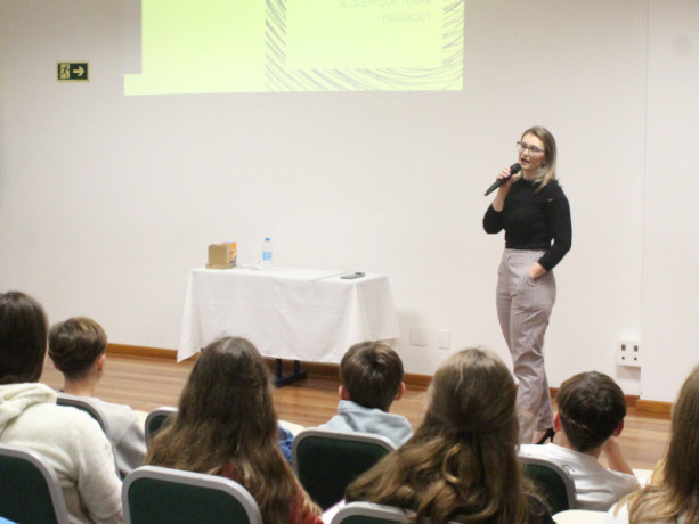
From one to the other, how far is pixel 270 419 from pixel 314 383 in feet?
13.1

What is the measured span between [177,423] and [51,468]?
28 cm

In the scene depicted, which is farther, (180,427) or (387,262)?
(387,262)

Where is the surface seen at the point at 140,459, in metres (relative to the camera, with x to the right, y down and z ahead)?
(-0.58, 0.55, 2.78)

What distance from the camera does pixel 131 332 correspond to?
6870mm

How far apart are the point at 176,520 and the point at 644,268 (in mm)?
4010

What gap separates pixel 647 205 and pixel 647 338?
721 millimetres

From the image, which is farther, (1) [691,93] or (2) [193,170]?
(2) [193,170]

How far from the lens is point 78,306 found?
7.00 m

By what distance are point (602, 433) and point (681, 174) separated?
310 cm

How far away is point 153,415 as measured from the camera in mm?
2816

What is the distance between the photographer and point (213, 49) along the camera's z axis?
21.0 feet

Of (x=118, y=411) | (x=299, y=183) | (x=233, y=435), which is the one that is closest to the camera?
(x=233, y=435)

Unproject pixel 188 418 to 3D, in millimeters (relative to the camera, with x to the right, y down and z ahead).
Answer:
(-346, 337, 2153)

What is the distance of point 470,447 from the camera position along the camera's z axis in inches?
71.7

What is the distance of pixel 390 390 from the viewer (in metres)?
2.75

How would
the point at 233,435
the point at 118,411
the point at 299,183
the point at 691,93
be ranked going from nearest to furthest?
the point at 233,435 → the point at 118,411 → the point at 691,93 → the point at 299,183

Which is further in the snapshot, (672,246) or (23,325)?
(672,246)

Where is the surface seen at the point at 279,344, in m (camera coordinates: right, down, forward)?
(-0.41, 0.48, 5.84)

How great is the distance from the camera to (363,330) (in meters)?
5.64

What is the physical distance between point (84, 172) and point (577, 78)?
11.0 ft

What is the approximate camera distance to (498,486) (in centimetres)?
178

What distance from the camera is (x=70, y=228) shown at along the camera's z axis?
696 cm
